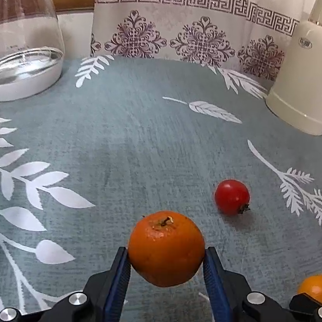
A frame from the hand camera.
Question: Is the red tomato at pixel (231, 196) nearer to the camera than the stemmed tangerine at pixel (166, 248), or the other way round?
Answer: the stemmed tangerine

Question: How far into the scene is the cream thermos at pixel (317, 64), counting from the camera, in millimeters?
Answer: 272 mm

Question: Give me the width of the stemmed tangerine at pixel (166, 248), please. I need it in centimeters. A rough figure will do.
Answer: 4 cm

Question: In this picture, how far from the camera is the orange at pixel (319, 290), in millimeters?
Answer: 129 mm

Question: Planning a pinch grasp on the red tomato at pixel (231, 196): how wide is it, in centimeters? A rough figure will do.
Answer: 3 cm

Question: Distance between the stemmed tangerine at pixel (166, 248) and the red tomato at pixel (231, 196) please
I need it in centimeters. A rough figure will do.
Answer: 10 cm

